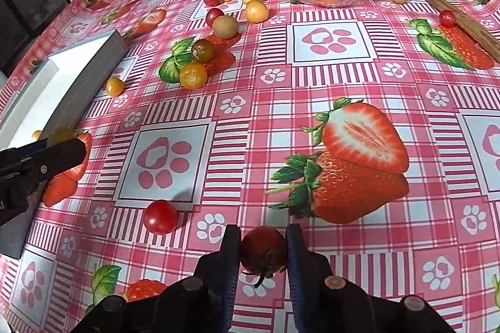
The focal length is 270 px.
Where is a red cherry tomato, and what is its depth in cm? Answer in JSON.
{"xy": [161, 217], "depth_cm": 14.4}
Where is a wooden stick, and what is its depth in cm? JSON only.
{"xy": [467, 22], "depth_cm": 18.7}
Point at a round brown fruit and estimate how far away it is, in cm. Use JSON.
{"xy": [225, 26], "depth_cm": 23.2}
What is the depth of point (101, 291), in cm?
14.3
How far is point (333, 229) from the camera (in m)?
0.14
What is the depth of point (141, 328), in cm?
6.3
